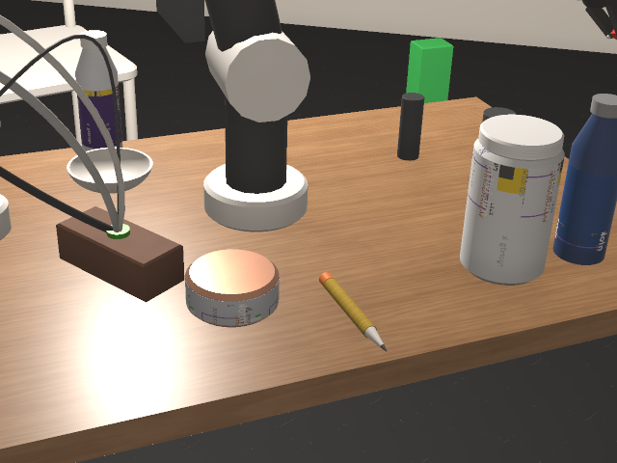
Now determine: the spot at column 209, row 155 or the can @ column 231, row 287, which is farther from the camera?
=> the spot at column 209, row 155
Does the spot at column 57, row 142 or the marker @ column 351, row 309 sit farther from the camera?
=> the spot at column 57, row 142
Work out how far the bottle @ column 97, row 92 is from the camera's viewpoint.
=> 1086 mm
